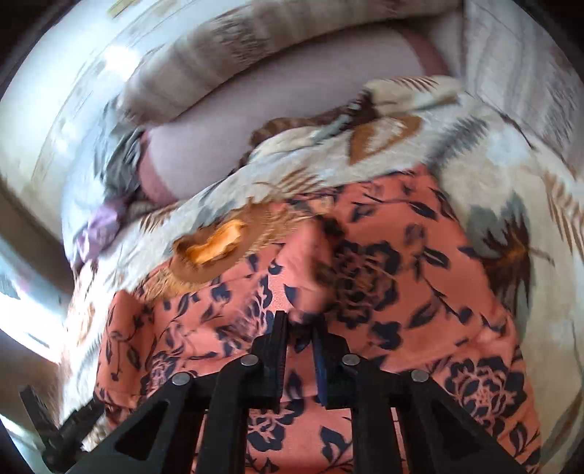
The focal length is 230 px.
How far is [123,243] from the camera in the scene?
0.415 m

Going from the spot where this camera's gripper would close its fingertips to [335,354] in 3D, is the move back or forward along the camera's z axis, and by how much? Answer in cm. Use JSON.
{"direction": "back", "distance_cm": 4.6}

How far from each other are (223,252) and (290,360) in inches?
5.66

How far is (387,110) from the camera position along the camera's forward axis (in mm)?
297

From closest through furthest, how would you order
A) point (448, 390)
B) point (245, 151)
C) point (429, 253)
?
point (448, 390), point (429, 253), point (245, 151)

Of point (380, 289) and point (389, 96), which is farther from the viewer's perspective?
point (389, 96)

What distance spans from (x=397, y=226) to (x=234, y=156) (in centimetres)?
35.9

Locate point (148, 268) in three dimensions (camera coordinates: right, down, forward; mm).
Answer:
(-242, 20, 312)

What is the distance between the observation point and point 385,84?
0.275 m

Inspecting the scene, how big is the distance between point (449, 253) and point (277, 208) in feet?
0.589

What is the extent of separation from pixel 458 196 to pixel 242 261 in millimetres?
229

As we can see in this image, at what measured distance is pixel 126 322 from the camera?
20.4 centimetres

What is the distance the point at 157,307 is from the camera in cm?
23.3

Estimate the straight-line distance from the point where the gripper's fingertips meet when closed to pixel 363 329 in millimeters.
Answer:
49

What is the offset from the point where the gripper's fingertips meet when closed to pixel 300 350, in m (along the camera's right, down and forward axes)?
(0.002, 0.030, 0.020)

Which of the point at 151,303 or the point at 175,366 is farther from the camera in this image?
the point at 151,303

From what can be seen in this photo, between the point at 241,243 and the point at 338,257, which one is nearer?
the point at 338,257

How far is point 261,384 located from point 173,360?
0.523 ft

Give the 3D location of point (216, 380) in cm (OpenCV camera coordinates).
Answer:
(-2.7, 4.2, 6.5)

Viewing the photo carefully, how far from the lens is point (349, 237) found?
0.606 feet

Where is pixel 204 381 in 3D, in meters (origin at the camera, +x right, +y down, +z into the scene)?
(-0.033, 0.045, 0.067)

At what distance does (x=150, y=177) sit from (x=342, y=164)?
433mm

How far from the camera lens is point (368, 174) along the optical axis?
9.63 inches

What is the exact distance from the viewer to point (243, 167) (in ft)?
1.193

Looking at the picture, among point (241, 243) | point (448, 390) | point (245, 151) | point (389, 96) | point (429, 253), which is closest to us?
point (448, 390)

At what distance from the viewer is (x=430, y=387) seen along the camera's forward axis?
0.183 feet

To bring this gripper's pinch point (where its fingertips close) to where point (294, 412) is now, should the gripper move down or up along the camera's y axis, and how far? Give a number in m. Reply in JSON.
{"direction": "down", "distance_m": 0.073}
